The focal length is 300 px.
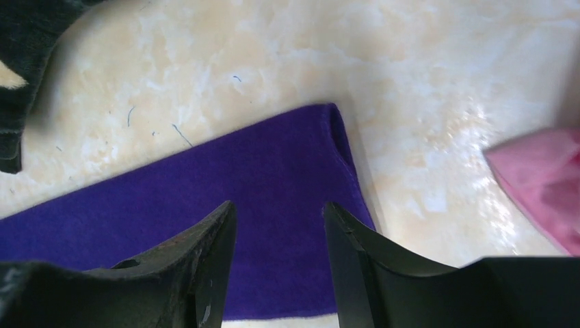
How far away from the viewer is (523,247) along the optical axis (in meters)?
0.166

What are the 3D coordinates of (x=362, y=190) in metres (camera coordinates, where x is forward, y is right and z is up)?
(0.192, 0.047, -0.016)

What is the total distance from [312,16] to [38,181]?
1.071ft

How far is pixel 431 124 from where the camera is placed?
6.69 inches

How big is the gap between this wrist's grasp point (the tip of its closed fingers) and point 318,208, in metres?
0.060

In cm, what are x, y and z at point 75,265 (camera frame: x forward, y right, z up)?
(31.6, -23.3, -10.8)

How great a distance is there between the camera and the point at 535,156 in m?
0.144

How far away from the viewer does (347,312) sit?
0.324 ft

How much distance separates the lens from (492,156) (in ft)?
0.515

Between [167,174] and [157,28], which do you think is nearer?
[157,28]

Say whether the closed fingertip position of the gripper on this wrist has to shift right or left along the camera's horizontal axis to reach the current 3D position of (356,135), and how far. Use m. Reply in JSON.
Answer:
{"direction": "right", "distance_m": 0.046}

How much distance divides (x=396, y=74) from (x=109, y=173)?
0.256m

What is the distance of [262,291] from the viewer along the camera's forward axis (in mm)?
233

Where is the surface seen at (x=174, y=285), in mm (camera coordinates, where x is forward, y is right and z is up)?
(65, -26, -27)

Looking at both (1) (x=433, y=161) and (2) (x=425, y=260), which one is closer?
(2) (x=425, y=260)

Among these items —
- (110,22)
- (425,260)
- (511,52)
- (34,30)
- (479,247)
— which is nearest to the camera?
(425,260)

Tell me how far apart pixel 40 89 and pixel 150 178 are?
0.148m

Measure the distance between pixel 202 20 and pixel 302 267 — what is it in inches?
7.49

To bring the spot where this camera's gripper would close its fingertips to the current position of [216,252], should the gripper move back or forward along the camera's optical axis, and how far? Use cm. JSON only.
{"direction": "back", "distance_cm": 4.5}

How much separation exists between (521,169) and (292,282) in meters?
0.161

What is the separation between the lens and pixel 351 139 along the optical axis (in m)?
0.188

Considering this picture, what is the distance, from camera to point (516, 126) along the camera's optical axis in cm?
15.6

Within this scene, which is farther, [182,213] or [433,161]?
[182,213]

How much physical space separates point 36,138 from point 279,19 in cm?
28.0

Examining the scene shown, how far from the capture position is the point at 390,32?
16.8 cm

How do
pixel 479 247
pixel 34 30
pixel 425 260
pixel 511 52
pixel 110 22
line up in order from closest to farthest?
pixel 425 260 → pixel 511 52 → pixel 479 247 → pixel 34 30 → pixel 110 22

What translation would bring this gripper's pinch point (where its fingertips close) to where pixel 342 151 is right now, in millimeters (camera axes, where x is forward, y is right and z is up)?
(40, 37, 30)
